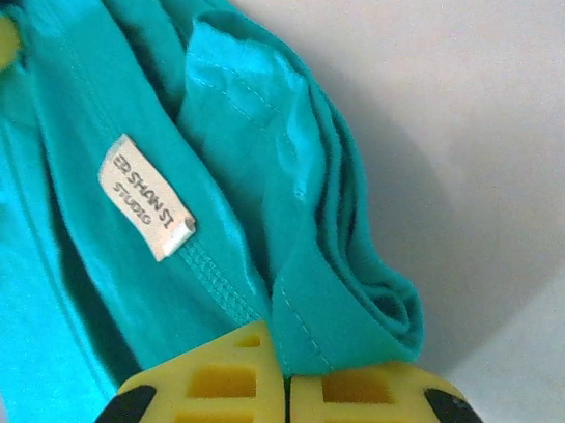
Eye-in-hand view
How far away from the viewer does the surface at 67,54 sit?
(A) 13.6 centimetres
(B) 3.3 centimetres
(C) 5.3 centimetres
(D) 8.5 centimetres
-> A
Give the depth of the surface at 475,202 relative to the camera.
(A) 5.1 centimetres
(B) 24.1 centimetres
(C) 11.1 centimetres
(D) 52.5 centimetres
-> C
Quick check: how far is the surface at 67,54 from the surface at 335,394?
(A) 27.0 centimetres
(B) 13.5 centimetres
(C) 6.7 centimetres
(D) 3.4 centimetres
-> B
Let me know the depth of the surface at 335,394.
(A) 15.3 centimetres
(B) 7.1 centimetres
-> B
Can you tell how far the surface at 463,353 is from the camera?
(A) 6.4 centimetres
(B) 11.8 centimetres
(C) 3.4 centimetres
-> B
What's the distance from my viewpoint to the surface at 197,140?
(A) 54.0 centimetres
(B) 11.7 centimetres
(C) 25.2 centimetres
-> B
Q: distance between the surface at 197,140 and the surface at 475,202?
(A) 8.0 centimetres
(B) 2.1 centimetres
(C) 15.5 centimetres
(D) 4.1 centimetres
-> A
